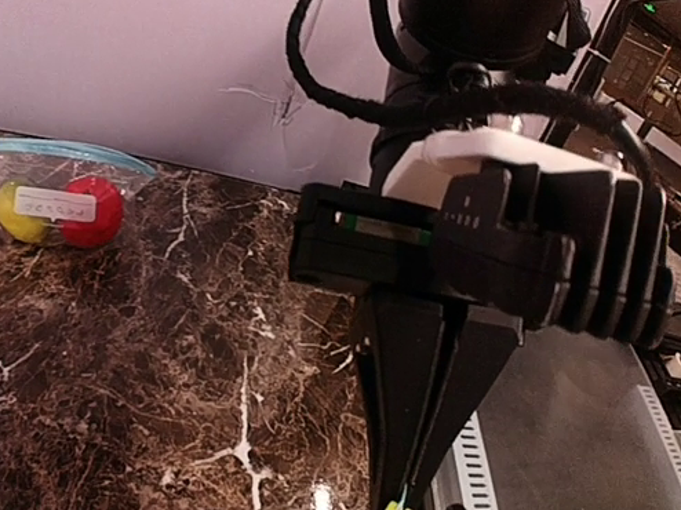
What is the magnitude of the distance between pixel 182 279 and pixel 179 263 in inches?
0.98

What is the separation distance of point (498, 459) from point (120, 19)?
740mm

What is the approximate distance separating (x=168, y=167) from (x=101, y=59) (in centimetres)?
20.7

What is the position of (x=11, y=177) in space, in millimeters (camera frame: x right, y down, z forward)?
(-325, -82, 387)

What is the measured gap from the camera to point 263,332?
0.46 m

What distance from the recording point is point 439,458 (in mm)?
135

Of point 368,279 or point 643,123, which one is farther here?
point 643,123

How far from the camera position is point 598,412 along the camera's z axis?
530 mm

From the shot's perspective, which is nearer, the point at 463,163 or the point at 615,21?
the point at 463,163

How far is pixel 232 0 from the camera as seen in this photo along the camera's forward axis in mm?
579

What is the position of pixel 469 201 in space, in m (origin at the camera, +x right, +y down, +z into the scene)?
(0.023, -0.009, 0.081)

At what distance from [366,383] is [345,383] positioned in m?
0.28

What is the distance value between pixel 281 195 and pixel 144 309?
29.6cm

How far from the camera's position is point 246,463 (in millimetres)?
348

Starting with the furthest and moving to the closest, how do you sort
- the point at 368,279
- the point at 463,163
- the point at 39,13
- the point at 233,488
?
1. the point at 39,13
2. the point at 233,488
3. the point at 368,279
4. the point at 463,163

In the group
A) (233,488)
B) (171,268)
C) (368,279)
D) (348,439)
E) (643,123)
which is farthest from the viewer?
(643,123)

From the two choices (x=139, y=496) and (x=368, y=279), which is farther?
(x=139, y=496)

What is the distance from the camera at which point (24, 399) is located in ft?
1.03

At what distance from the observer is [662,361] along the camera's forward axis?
0.68 metres

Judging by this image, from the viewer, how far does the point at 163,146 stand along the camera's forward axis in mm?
706

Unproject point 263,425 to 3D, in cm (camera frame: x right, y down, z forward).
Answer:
(-6.5, 14.5, 38.2)

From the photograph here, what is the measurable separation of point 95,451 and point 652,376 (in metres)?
0.77

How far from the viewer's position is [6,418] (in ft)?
0.96
